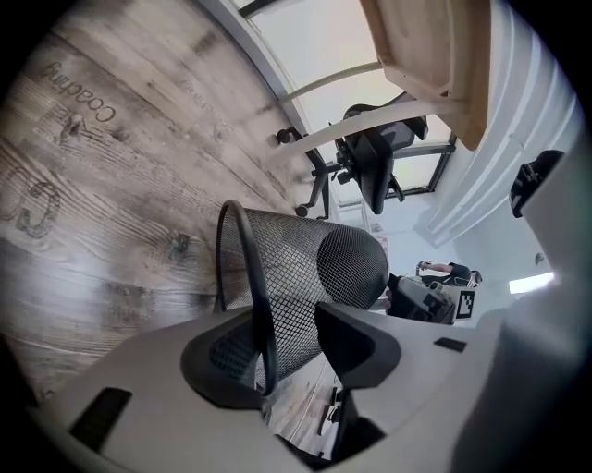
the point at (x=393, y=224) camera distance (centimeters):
230.1
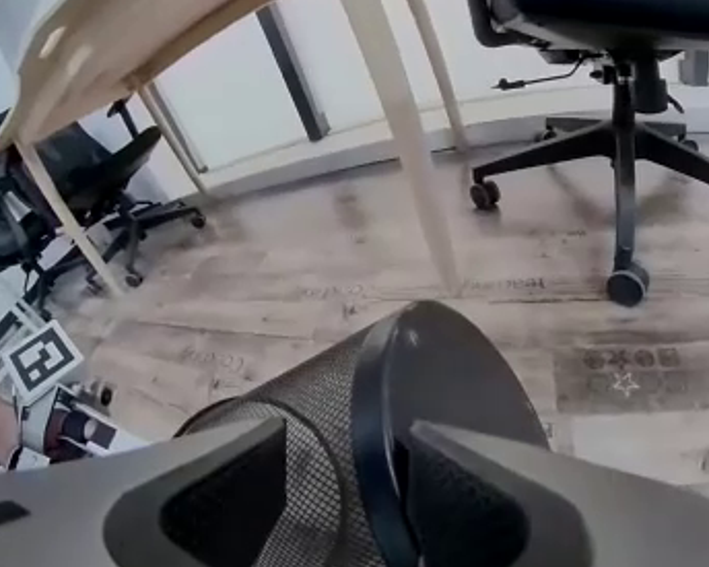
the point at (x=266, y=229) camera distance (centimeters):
101.1
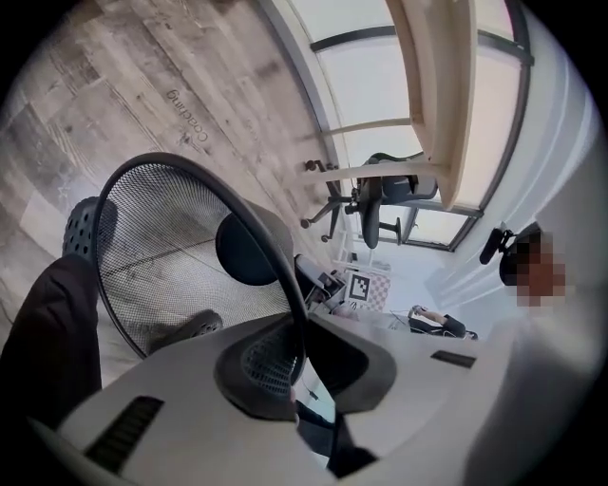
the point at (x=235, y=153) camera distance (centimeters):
45.6
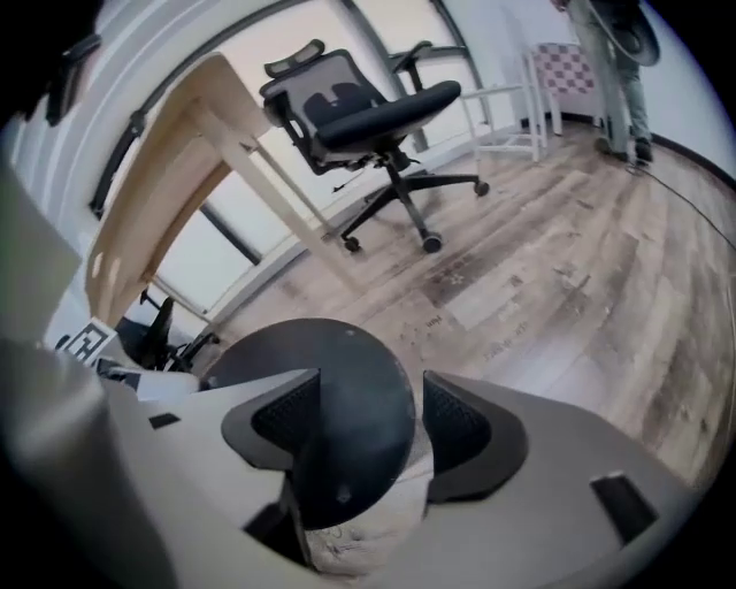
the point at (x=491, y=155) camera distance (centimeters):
78.5
